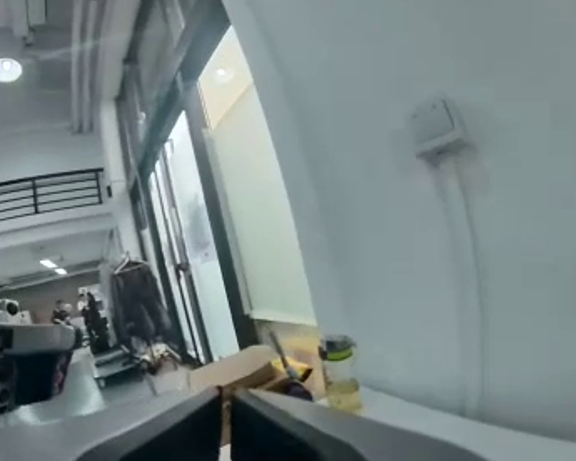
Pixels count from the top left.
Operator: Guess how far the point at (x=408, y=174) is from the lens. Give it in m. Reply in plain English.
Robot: Approximately 0.46 m.
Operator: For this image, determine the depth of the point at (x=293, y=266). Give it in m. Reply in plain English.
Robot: That's 1.19 m.
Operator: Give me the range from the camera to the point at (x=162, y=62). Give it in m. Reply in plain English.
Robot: It's 2.18 m away.
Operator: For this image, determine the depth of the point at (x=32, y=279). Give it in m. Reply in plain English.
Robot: Estimated at 3.32 m.
